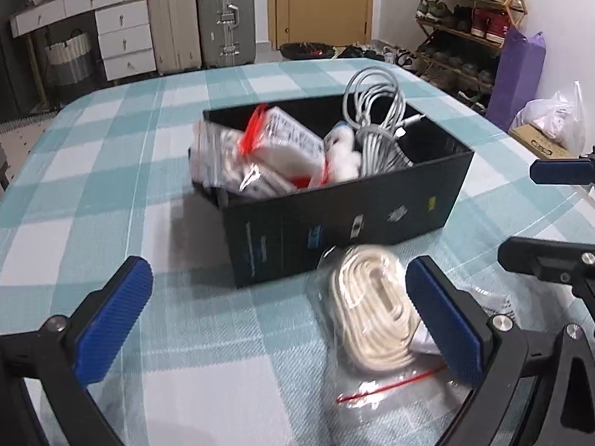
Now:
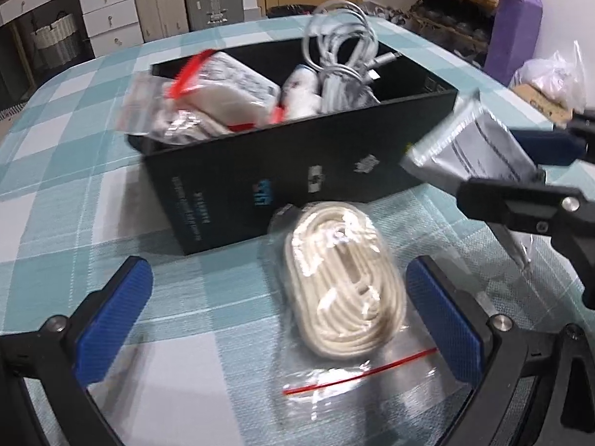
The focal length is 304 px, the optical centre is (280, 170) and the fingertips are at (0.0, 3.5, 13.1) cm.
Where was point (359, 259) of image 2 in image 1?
[391, 293]
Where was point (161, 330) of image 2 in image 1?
[219, 354]
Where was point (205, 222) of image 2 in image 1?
[263, 261]
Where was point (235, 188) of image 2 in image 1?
[292, 233]
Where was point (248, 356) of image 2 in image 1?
[300, 374]
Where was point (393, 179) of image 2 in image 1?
[416, 225]
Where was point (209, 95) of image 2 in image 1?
[275, 153]
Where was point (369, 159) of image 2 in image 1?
[400, 209]
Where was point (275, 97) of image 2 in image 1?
[323, 154]
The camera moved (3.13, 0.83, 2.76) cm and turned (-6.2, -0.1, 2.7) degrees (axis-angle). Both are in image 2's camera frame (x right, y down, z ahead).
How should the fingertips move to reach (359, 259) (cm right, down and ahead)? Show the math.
Match in image 1: (391, 293)
Lens distortion: too large to triangulate
Depth ≈ 14.4 cm
Right of the camera ≈ 4.0 cm
Down from the camera ≈ 4.5 cm
From the fingertips = (right, down, depth) − fingertips = (4.0, 4.5, 14.4) − (0.0, 3.5, 13.1) = (4.0, 1.0, 1.3) cm
Would closing now pinch that exact spot? maybe
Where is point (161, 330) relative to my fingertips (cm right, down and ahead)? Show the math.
Match in image 1: (219, 354)
Lens distortion: too large to triangulate
Depth ≈ 13.2 cm
Right of the camera ≈ -6.1 cm
Down from the camera ≈ 8.3 cm
From the fingertips = (right, down, depth) − fingertips = (-6.1, 8.3, 13.2) − (0.0, 3.5, 13.1) = (-6.1, 4.8, 0.1) cm
Would closing now pinch that exact spot? no
